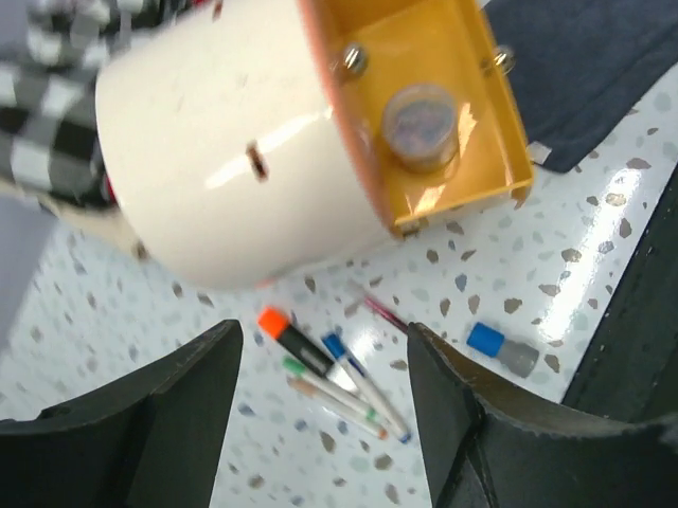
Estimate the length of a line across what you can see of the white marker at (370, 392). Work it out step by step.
True span ~ 14.2 cm
Endpoints: (327, 336), (408, 440)
Span in pixels = sqrt((408 - 327)**2 + (440 - 336)**2) = 132 px
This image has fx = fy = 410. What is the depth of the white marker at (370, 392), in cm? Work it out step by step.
Distance = focal length * true span / span in pixels = 410 * 14.2 / 132 = 44.1 cm
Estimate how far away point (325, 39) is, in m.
0.246
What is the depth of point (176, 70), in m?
0.263
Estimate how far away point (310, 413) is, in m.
0.485
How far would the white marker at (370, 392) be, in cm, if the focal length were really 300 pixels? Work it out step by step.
Distance = focal length * true span / span in pixels = 300 * 14.2 / 132 = 32.3 cm
